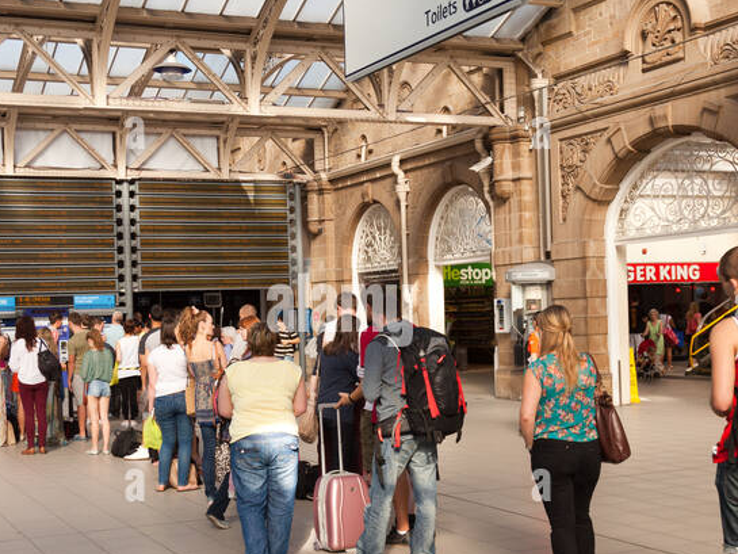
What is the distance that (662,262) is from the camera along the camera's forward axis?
74.3 feet

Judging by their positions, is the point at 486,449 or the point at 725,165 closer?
the point at 486,449

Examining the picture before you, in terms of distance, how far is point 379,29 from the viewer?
18.8 feet

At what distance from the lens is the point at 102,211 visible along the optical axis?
22.0 meters

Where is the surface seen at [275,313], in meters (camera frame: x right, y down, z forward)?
(-2.02, 0.81, 23.30)

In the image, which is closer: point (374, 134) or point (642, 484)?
point (642, 484)

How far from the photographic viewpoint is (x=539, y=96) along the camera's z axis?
17.1m

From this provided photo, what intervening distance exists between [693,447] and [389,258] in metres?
11.3

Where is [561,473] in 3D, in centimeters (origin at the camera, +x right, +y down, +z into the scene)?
(97, 99, 542)

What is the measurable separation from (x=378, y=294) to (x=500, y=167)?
19.2 ft

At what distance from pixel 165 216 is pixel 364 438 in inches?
615

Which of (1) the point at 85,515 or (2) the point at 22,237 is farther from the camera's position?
(2) the point at 22,237

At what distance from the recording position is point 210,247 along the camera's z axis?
22.9 m

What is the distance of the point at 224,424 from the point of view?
850cm

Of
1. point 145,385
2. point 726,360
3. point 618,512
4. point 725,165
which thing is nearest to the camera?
point 726,360

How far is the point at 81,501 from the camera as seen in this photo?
9042 mm

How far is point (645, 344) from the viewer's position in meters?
22.4

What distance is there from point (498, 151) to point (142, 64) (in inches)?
225

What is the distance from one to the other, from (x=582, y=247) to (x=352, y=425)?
9562mm

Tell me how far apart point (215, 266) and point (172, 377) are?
13940mm

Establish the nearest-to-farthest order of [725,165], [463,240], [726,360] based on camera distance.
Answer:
[726,360] < [725,165] < [463,240]

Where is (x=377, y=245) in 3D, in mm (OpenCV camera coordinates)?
(157, -616, 22551)

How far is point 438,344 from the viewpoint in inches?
241
